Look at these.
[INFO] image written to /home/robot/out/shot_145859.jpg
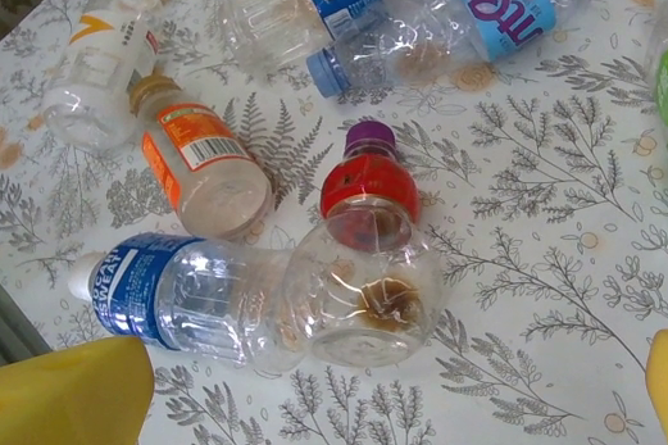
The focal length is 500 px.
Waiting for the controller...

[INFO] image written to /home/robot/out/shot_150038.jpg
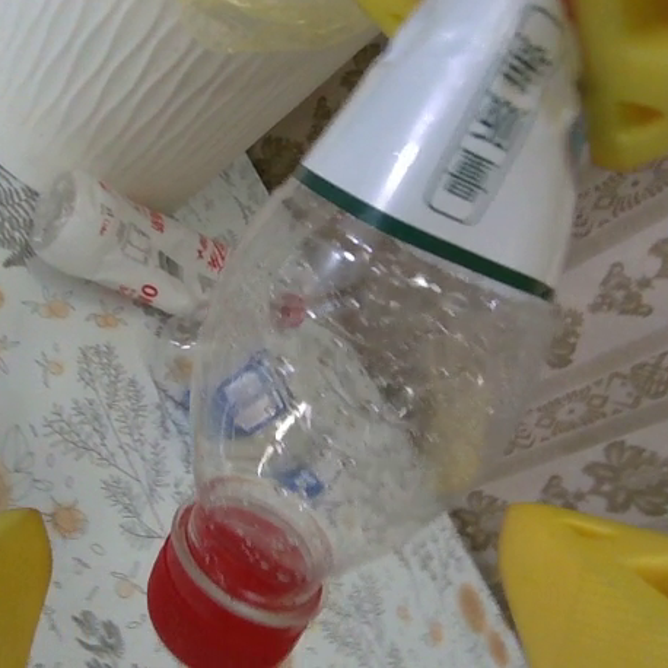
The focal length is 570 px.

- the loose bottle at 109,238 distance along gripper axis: 27.7 cm
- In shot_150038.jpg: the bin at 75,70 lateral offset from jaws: left: 11.1 cm
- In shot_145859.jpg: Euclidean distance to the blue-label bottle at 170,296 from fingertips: 20.8 cm
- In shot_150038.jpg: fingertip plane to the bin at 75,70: 28.8 cm
